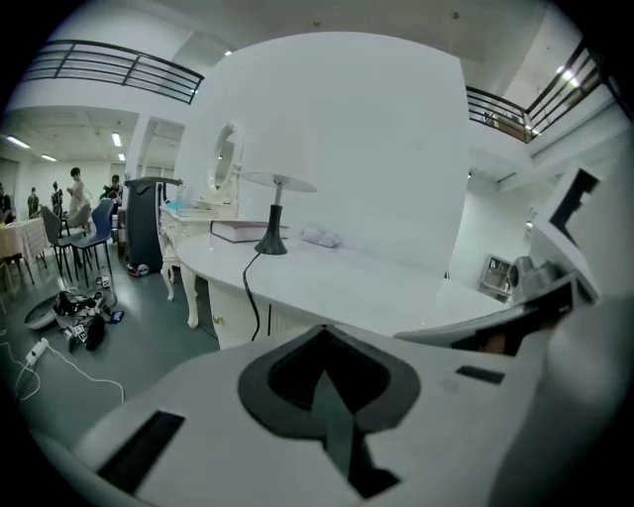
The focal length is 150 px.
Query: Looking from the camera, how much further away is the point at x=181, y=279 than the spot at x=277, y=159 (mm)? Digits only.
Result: 466
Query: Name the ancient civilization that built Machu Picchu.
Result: Machu Picchu was built by the Inca civilization.
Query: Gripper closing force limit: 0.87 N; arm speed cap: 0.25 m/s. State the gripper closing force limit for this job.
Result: 0.87 N
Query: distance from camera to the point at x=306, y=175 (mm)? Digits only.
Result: 764
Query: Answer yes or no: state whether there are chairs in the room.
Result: yes
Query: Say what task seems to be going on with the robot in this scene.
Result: working at a white tabletop
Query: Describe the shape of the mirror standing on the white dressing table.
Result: oval
